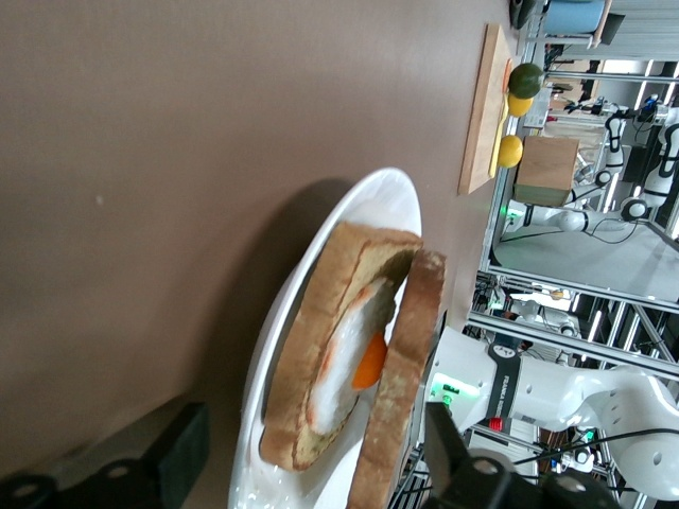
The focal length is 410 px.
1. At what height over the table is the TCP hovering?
0.042 metres
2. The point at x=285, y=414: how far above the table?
0.020 metres
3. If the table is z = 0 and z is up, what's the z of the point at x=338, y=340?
0.034 metres
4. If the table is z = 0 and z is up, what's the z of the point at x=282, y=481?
0.016 metres
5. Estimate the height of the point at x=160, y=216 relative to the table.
0.000 metres
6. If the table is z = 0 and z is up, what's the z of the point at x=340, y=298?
0.035 metres
